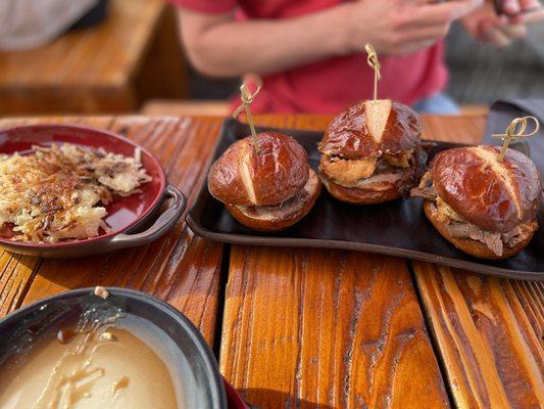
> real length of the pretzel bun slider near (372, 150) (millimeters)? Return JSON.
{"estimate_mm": 108}
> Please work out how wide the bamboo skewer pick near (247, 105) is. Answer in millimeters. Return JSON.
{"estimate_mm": 10}
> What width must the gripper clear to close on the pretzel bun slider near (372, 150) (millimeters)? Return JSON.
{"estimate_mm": 73}
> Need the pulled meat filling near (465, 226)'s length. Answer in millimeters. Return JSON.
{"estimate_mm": 77}
